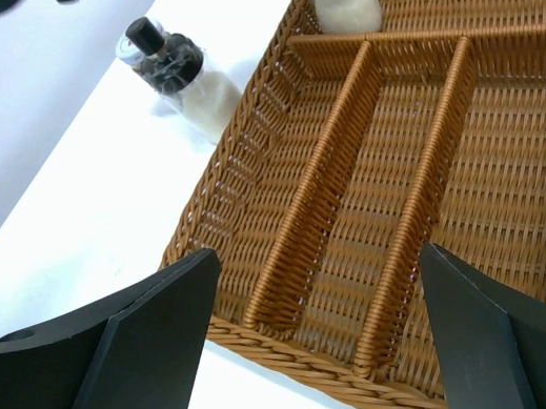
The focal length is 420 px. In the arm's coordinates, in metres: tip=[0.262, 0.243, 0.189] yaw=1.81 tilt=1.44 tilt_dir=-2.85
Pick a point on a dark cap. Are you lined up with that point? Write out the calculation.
Dark cap: at (142, 31)
Where the gripper would land, going straight down: (423, 345)
Gap right in the image: about -0.179 m
Gap up in the image: about 0.254 m
Image right, in the arm's axes = (cos(yaw), sin(yaw)) = (cos(1.81), sin(1.81)) = (-0.237, 0.972)
Image up, in the arm's axes = (-sin(yaw), cos(yaw)) = (-0.972, -0.237)
Move = gap right * image right + gap up * image up = -0.179 * (-0.237, 0.972) + 0.254 * (-0.972, -0.237) = (-0.204, -0.234) m
Target = tip + move = (0.262, 0.243) + (-0.204, -0.234) = (0.058, 0.009) m
Length of the move = sqrt((-0.204)^2 + (-0.234)^2) = 0.310 m
Lined up (within 0.02 m)? 0.310 >= 0.02, so no
